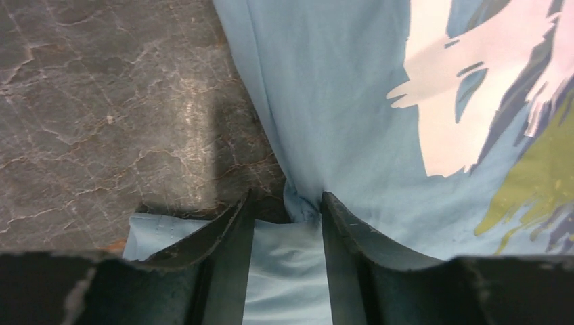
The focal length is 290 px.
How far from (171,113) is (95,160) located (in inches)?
1.68

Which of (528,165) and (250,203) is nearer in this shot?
(250,203)

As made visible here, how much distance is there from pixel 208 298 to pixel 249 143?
9.0 centimetres

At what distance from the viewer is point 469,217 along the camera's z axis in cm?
16.9

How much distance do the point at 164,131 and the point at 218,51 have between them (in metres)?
0.04

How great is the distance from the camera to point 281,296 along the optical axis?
6.48 inches

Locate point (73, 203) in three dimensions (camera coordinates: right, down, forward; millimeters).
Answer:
(-106, 19, 140)

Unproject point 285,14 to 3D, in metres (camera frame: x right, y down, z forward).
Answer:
(-0.003, -0.064, 0.126)

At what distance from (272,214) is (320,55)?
0.270 feet

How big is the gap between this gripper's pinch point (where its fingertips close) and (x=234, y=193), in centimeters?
2.7

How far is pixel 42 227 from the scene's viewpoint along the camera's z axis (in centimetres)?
14.2

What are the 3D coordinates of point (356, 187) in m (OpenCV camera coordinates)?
(0.034, 0.013, 0.155)

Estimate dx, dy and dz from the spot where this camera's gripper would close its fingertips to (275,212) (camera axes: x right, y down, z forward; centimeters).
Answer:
(-0.7, 0.7, 0.5)

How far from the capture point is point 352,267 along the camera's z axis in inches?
2.84

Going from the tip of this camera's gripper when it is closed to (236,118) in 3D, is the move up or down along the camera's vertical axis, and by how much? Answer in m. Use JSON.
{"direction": "up", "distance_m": 0.040}

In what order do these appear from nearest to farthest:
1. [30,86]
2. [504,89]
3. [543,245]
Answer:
[30,86], [504,89], [543,245]

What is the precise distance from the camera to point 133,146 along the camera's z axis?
137mm

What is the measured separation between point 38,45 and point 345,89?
13.3 cm

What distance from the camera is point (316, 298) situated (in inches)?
6.58

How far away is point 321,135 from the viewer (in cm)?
14.4

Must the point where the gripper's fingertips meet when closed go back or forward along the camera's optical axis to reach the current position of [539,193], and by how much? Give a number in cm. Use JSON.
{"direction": "forward", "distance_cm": 2.2}

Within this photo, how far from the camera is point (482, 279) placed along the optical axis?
0.03m

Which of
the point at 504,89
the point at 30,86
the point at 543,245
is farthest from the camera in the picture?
the point at 543,245

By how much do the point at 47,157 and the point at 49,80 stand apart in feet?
0.11

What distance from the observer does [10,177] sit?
133 mm

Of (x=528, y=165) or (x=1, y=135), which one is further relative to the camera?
(x=528, y=165)

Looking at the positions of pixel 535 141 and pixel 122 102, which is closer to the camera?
pixel 122 102
